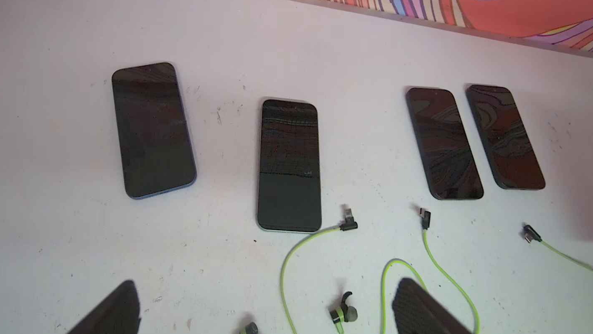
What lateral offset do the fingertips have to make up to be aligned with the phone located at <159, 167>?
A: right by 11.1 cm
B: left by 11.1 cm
B
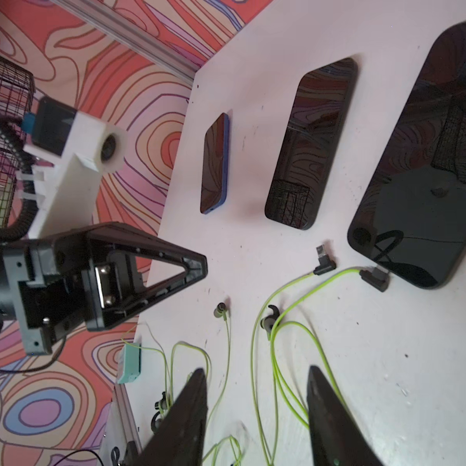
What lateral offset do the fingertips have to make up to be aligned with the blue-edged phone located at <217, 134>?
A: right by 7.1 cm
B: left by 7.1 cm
B
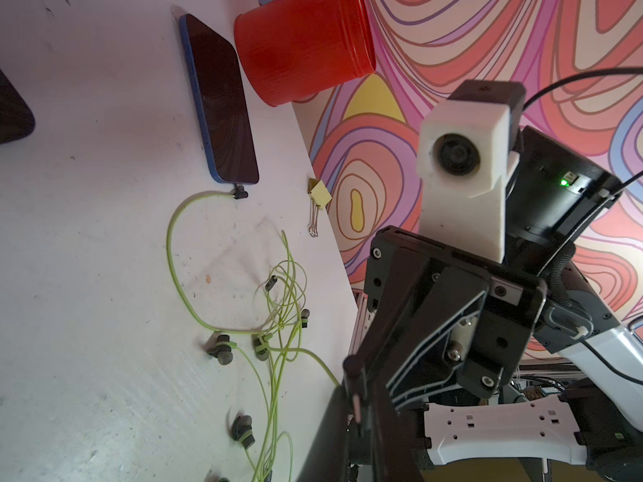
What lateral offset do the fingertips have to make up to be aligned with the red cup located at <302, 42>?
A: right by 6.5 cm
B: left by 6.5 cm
B
